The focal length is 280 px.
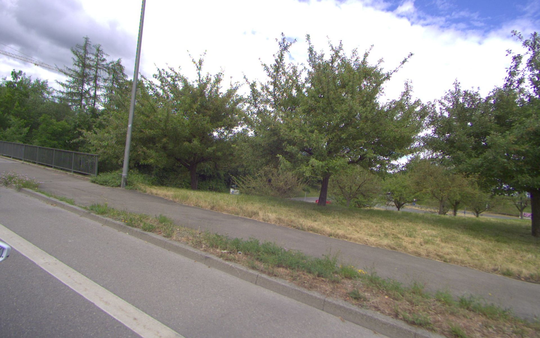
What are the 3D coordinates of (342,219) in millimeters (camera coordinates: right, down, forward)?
(2398, 1371, 9279)

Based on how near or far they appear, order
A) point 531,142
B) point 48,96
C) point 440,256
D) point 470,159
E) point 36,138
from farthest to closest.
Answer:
point 48,96
point 36,138
point 470,159
point 531,142
point 440,256

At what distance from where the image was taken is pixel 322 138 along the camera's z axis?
10222 mm

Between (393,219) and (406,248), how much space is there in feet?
13.6

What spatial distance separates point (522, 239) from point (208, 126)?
40.7ft

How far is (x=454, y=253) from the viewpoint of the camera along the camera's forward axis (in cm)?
683

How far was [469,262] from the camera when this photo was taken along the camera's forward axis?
6139 millimetres

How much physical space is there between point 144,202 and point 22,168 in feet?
32.9

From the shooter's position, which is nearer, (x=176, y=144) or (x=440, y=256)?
(x=440, y=256)

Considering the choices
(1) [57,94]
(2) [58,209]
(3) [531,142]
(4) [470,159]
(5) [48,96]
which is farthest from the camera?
(5) [48,96]

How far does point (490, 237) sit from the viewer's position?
879cm

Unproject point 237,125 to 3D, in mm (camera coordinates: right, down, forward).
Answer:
(-1914, -2812, 15787)

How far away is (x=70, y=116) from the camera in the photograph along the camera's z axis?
34956mm

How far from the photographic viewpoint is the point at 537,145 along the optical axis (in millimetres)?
8229

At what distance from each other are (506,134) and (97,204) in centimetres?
1209

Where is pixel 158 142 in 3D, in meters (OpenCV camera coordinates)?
(-5.69, -1.63, 14.03)

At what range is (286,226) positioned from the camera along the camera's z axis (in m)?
7.85

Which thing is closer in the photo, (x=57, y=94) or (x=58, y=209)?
(x=58, y=209)

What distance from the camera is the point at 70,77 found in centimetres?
3498

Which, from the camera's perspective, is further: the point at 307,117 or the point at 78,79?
the point at 78,79

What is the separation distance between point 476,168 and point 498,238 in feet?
7.37

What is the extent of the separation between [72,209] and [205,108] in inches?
329

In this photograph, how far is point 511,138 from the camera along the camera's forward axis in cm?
754
